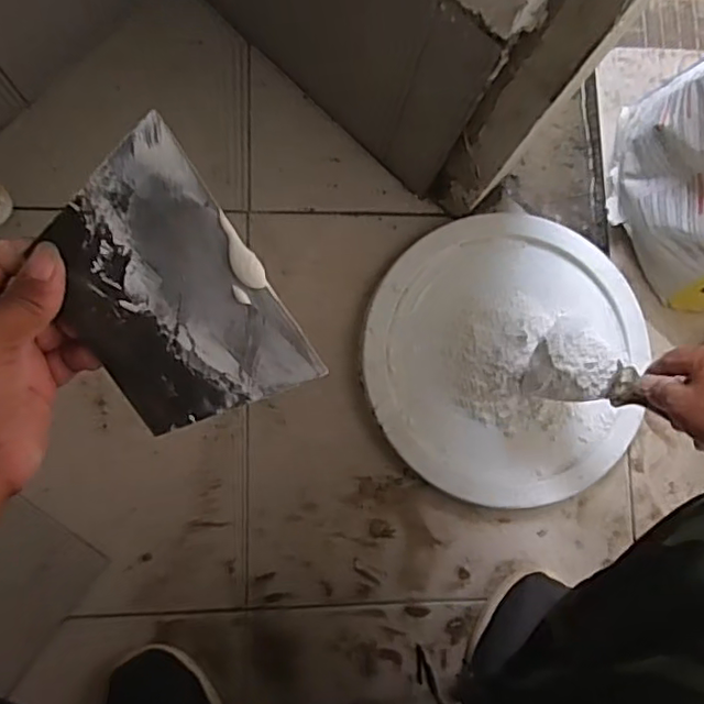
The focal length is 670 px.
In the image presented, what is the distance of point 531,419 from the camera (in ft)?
2.321

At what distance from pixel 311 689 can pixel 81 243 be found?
0.532 meters

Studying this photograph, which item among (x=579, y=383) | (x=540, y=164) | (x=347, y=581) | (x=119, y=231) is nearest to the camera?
(x=119, y=231)

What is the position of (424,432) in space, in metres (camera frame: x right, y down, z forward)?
(0.075, 0.084, 0.693)

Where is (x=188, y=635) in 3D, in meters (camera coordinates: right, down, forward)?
(-0.162, 0.281, 0.664)

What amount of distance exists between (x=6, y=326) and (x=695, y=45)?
0.894 meters

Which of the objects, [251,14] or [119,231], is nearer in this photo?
[119,231]

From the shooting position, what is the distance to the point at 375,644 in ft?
2.235

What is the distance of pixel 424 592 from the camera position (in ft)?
2.247

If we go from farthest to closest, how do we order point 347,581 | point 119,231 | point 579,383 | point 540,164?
1. point 540,164
2. point 347,581
3. point 579,383
4. point 119,231

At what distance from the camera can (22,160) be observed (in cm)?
69.9

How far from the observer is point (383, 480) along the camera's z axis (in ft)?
2.279

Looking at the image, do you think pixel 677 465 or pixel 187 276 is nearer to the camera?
pixel 187 276

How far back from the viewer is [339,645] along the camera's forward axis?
2.225 feet

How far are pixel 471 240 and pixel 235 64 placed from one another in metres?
0.325

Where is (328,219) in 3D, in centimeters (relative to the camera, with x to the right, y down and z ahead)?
(-2.6, -14.4, 72.6)

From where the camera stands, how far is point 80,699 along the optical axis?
2.073ft

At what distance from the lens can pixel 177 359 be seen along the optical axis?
34.7cm

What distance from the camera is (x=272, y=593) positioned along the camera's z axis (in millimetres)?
677

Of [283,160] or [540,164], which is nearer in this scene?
[283,160]

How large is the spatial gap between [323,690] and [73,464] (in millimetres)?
337

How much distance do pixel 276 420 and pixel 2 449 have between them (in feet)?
1.276

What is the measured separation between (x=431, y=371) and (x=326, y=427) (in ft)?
0.409
